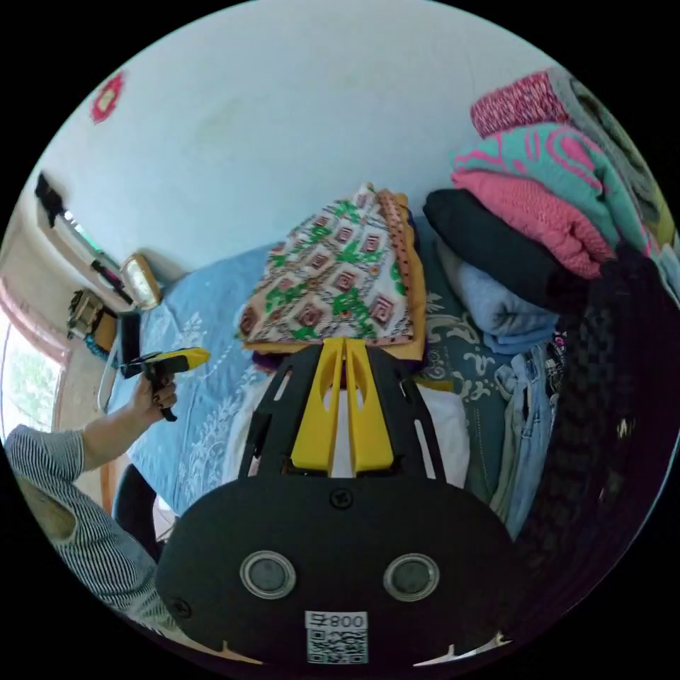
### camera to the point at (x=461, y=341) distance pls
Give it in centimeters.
36.3

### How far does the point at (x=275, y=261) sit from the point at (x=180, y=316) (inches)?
28.2

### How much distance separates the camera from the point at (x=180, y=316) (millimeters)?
774

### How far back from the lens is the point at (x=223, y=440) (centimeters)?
42.8

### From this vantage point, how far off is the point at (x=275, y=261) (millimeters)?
446

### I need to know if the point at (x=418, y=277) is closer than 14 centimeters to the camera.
No.

